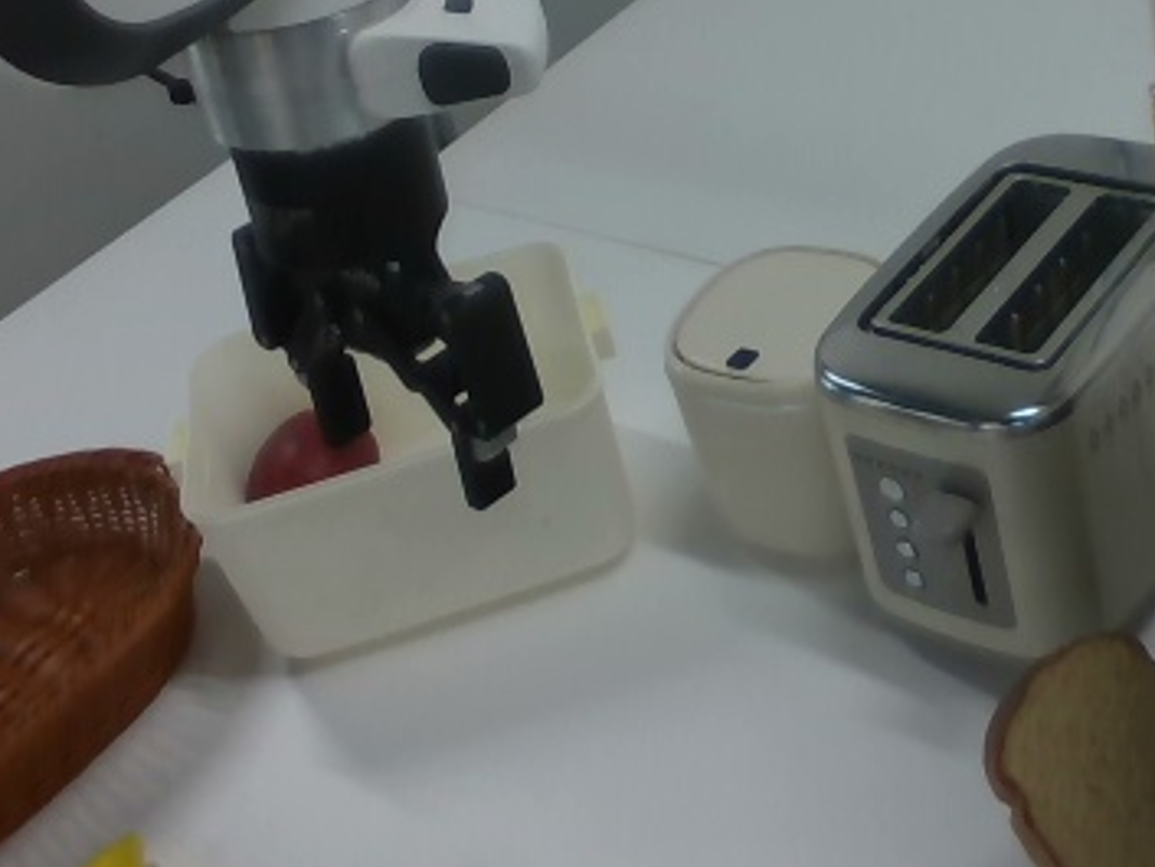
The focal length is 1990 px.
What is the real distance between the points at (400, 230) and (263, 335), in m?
0.13
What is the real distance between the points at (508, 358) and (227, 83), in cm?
14.7
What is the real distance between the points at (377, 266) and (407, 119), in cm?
5.8
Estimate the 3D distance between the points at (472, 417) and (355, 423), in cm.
10.7
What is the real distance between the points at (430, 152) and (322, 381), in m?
0.14
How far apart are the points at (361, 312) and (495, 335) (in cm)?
5.5
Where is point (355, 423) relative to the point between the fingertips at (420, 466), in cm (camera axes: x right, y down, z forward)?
-3.3, -1.6, 2.6
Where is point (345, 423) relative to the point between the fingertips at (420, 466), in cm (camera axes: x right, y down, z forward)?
-3.6, -1.6, 2.2
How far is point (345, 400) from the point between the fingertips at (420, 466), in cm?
4.8
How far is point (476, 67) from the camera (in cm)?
71.8
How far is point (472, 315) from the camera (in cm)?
74.3
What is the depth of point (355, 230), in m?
0.74
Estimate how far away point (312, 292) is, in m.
0.79
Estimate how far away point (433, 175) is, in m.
0.76
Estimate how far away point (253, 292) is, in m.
0.83
